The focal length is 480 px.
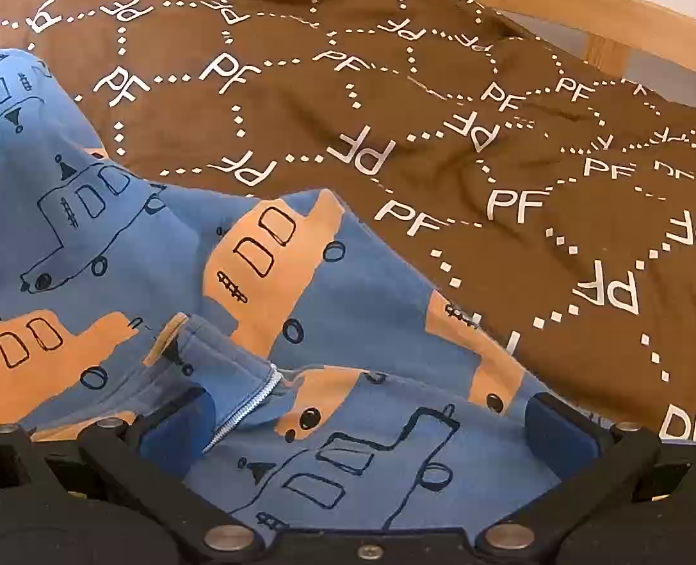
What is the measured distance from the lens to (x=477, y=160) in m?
0.28

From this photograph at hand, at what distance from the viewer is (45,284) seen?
0.563 feet

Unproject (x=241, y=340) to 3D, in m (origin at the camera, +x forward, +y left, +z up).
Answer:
(0.171, 0.039, -0.021)

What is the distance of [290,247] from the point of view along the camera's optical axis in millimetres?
199

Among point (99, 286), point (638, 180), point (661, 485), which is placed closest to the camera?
point (661, 485)

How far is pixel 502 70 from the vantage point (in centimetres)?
36.2

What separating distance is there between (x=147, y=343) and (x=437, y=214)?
0.15m

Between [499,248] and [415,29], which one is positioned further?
[415,29]

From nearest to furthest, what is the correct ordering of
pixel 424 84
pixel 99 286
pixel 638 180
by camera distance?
pixel 99 286, pixel 638 180, pixel 424 84

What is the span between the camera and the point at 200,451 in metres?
0.11

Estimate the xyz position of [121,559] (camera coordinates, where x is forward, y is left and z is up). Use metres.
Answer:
(0.047, 0.028, -0.034)

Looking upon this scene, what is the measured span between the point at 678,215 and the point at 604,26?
0.29 m

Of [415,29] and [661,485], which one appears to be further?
[415,29]

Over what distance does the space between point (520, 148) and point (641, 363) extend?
166mm

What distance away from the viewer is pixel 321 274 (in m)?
0.20

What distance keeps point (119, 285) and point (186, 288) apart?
0.096 feet

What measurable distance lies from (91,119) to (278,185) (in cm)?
12.3

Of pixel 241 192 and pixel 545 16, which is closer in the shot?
pixel 241 192

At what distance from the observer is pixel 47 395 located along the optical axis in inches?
5.38

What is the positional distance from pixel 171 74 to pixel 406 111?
0.15 m

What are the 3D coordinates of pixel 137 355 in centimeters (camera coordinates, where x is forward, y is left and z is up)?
(16.0, 7.6, -2.6)

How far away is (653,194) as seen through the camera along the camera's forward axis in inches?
8.77

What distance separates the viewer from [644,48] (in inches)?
14.33
